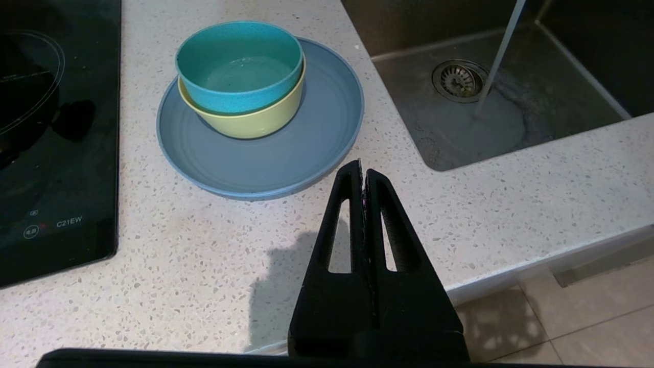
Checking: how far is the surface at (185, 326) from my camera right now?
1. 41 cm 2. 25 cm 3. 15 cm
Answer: 2
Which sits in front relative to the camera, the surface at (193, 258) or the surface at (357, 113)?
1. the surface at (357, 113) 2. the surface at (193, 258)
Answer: 2
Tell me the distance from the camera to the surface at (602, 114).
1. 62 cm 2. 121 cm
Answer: 1
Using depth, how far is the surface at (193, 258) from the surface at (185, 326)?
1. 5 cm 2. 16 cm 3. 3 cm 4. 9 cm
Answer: 1
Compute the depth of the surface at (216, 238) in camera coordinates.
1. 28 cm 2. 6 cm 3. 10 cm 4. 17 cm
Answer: 1
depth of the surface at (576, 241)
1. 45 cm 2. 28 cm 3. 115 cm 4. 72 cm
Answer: 2
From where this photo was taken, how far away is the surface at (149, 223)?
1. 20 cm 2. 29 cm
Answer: 2
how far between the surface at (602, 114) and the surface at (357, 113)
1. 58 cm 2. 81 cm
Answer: 1
